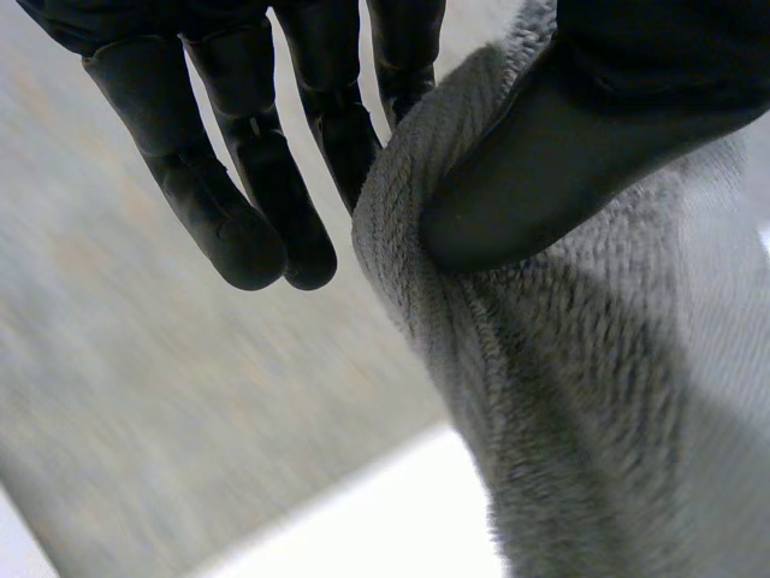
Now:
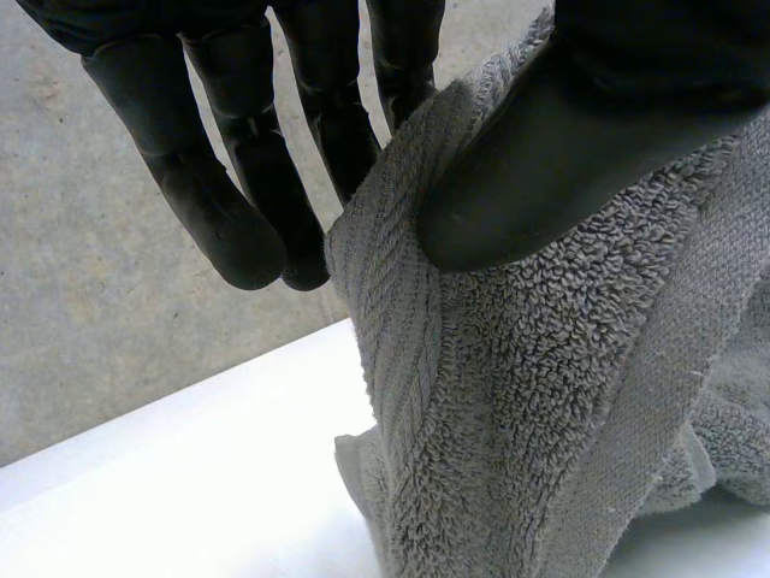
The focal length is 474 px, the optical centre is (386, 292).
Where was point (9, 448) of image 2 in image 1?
[191, 554]
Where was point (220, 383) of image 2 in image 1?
[381, 479]
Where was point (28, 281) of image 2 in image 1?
[190, 391]
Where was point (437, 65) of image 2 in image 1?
hidden
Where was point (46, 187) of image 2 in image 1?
[196, 297]
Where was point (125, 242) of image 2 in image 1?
[272, 339]
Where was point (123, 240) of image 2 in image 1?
[270, 337]
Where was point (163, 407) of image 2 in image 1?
[327, 508]
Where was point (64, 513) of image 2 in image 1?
out of view
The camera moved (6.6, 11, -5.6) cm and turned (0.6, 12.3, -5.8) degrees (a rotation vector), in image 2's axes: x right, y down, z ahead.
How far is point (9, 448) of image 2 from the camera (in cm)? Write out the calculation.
Match in image 1: (191, 554)
Lens distortion: small
Without the rotation = (191, 554) rotated by (-0.6, -12.3, 5.8) degrees = (25, 566)
Shift in y = 566 - 448 = 118 px
Pixels from centre = 566 - 292 = 274 px
Depth = (focal length · move down - pixels from centre · move ahead) / shift = (474 · 11 - 274 · (-5.6)) / 118 = (5214 - (-1534.4)) / 118 = 6748.4 / 118 = 57.2 cm
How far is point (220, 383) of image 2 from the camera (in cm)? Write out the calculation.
Match in image 1: (381, 479)
Lens distortion: small
Without the rotation = (381, 479) rotated by (-0.6, -12.3, 5.8) degrees = (257, 484)
Shift in y = 484 - 383 = 101 px
Pixels from centre = 484 - 292 = 192 px
Depth = (focal length · move down - pixels from centre · move ahead) / shift = (474 · 11 - 192 · (-5.6)) / 101 = (5214 - (-1075.2)) / 101 = 6289.2 / 101 = 62.3 cm
